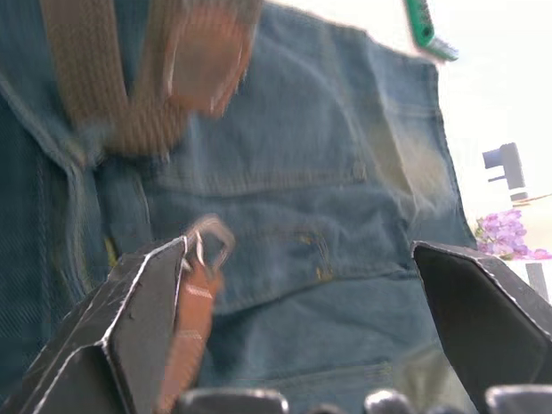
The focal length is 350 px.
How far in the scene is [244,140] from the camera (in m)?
0.22

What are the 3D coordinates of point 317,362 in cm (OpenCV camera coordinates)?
(2.6, 9.8, 21.8)

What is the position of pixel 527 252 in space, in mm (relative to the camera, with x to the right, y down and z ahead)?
(287, 52, 391)

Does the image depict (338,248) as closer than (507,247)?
Yes

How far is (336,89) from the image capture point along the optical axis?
30.1 cm

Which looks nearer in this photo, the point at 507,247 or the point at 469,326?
the point at 469,326

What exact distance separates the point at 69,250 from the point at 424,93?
1.404 feet

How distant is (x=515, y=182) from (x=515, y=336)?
740 mm

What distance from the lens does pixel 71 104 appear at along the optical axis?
0.478 ft

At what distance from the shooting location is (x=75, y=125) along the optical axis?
0.481 feet

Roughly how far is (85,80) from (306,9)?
9.25 inches

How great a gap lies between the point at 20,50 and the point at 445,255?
0.17 m

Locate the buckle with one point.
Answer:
[207, 245]

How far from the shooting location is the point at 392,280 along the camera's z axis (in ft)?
0.88

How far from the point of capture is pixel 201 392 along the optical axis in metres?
0.05

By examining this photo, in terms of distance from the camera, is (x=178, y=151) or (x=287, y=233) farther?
(x=287, y=233)

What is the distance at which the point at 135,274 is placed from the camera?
0.07 metres

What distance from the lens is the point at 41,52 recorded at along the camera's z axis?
14.5 centimetres
